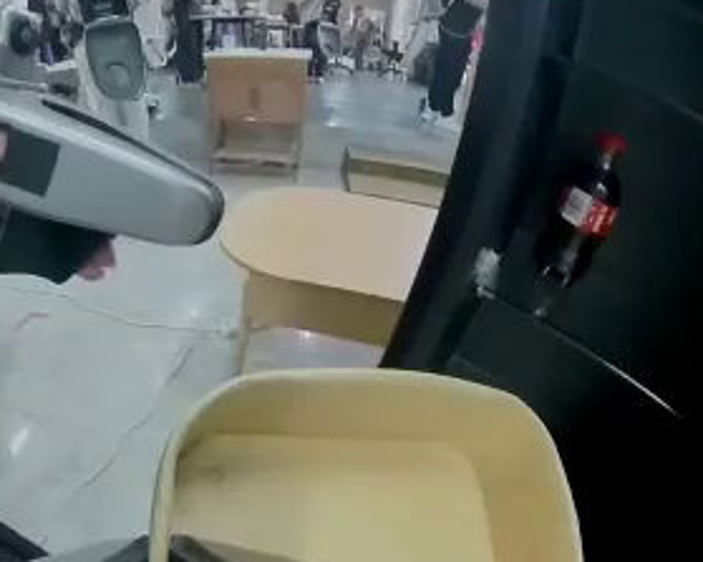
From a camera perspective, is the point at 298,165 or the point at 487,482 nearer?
the point at 487,482

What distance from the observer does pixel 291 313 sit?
30.41 inches

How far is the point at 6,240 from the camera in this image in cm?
12.6

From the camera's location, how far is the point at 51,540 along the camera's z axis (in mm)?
452

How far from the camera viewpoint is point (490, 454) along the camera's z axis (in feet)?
0.58

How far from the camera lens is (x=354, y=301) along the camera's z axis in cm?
74.8

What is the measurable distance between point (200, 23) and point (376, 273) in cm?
310.8

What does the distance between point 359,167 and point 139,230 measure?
201.9 centimetres

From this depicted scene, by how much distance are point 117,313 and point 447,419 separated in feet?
3.64

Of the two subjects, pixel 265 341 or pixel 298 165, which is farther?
pixel 298 165

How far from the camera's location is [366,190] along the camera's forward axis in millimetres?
1907

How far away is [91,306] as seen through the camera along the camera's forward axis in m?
1.00

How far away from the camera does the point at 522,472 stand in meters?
0.17

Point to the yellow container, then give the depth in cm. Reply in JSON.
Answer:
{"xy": [371, 505], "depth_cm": 14.7}

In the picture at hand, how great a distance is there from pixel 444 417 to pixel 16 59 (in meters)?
0.24

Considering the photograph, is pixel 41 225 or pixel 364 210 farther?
pixel 364 210

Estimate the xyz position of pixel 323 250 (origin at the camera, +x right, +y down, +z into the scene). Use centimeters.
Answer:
(-5.4, -6.2, 81.1)

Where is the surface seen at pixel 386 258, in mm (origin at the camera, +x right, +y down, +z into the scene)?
(73, -47, 852)
